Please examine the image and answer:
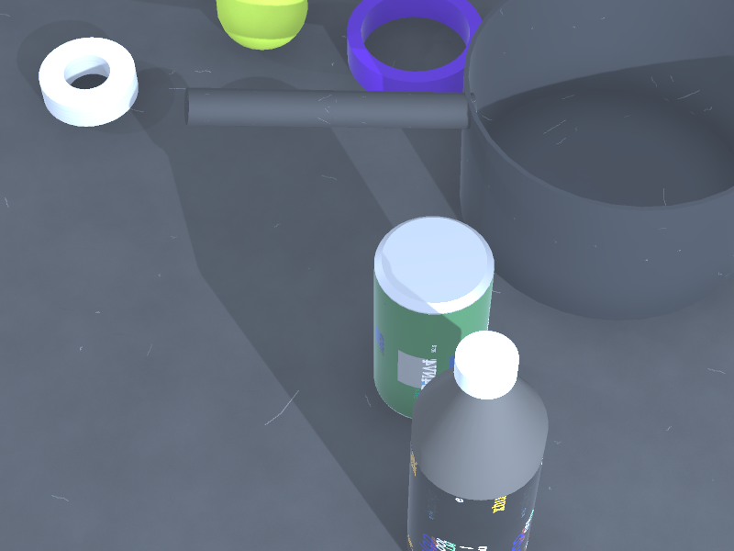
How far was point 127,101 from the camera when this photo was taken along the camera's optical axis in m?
1.072

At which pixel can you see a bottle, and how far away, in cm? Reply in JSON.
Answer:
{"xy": [475, 452], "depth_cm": 75.1}

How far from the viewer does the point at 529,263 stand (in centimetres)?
95.8

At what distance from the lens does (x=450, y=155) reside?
1054 mm

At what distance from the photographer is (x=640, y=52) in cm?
105.0

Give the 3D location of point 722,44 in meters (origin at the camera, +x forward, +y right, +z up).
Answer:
(1.005, 0.229, 0.149)

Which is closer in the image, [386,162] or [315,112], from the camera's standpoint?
[315,112]

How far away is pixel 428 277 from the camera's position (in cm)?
84.5

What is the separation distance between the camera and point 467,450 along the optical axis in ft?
2.467

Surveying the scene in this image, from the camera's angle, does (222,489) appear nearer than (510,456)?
No

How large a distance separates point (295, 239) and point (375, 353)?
13.2cm

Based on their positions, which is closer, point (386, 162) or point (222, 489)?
point (222, 489)

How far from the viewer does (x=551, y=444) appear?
0.925 meters

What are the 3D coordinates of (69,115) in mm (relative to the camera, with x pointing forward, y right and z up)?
(1063, -203, 109)

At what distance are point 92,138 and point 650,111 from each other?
1.254 ft

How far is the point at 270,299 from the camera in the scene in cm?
98.6

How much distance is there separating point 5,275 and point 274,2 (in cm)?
26.0

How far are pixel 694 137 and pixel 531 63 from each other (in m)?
0.122
